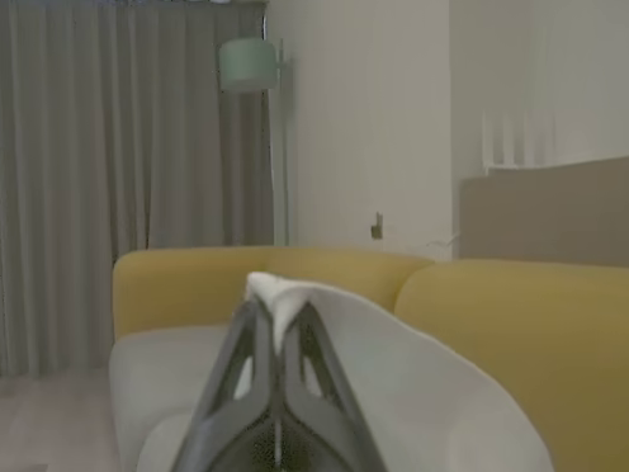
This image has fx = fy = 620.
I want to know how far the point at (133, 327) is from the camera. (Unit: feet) 8.4
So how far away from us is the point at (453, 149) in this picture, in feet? 6.0
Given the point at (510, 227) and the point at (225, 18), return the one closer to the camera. point at (510, 227)
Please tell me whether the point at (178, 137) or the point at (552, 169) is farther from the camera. point at (178, 137)
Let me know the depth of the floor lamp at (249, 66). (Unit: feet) 10.1
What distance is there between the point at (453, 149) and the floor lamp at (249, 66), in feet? 5.1
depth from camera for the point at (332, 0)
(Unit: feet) 8.8
